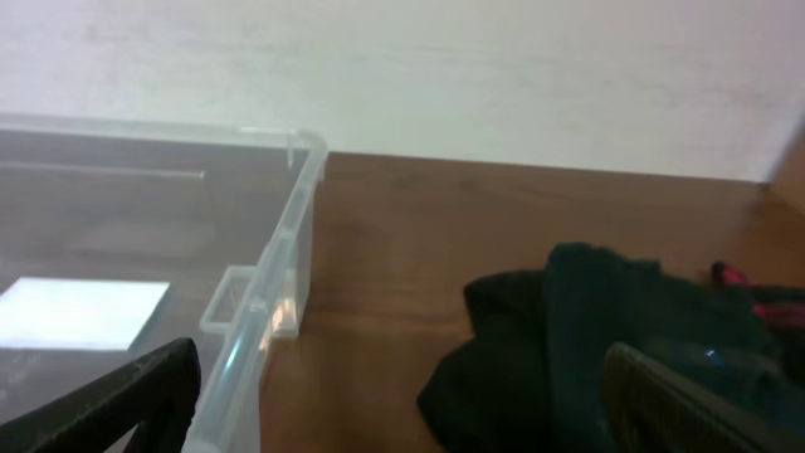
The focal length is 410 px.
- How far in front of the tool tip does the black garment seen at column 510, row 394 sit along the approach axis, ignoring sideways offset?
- 0.118 m
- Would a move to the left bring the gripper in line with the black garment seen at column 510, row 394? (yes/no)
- No
